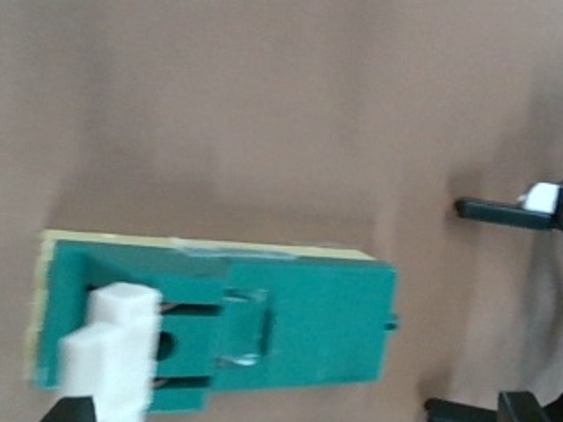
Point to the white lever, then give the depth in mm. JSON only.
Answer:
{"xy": [113, 359], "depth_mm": 175}

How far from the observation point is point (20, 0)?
0.211m

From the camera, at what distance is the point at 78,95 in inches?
8.76

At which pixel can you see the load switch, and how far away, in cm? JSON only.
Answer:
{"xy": [287, 322], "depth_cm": 23.3}

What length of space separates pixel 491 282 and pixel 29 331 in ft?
0.637

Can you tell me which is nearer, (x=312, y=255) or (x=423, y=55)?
(x=312, y=255)

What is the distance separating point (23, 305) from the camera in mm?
228

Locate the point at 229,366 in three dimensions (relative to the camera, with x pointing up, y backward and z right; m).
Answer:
(-0.050, -0.226, -0.016)

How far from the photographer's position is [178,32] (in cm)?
23.1

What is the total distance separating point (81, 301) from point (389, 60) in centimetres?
14.5

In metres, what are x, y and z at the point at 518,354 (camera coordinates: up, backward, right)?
(-0.069, -0.324, 0.114)

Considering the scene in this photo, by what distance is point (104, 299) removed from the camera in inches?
7.05

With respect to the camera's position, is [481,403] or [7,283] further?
[481,403]

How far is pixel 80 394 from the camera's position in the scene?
17.5cm

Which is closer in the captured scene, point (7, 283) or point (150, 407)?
point (150, 407)

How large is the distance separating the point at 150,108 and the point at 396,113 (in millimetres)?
99

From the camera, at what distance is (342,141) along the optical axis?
0.867ft

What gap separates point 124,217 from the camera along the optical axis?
236mm
